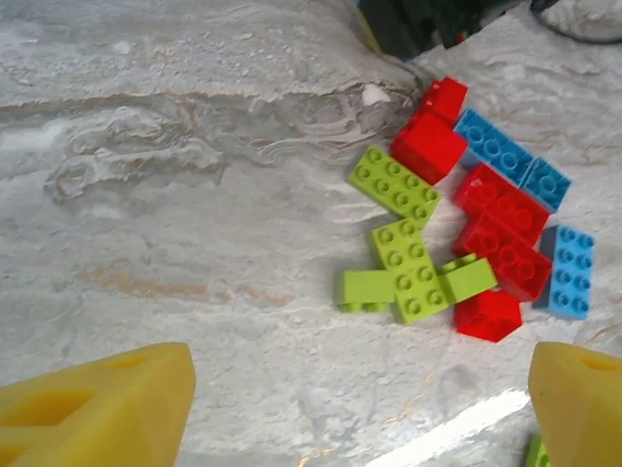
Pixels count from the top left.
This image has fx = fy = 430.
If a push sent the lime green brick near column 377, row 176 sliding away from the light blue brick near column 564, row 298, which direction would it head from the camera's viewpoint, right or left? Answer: Left.
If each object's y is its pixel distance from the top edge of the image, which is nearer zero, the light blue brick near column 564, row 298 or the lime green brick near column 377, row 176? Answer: The lime green brick.
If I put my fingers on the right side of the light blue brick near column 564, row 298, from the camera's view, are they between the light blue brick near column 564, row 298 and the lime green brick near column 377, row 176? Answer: No.
